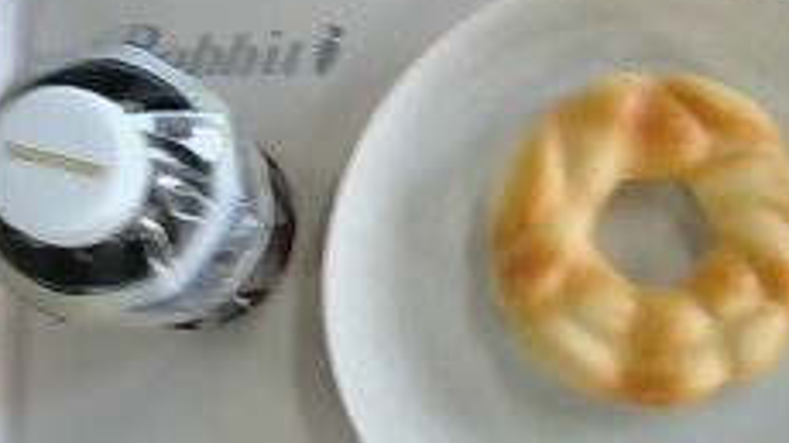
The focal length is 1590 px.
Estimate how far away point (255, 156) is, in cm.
45.8
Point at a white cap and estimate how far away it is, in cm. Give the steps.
Location: (63, 166)
Endpoints: (65, 87), (65, 245)
Span in the image = 245 - 87 = 158 px
Real span: about 3.5 cm
Depth = focal length * real span / span in the image = 1590 * 3.5 / 158 = 35.2 cm
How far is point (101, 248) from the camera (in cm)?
37.7
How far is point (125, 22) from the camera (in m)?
0.522
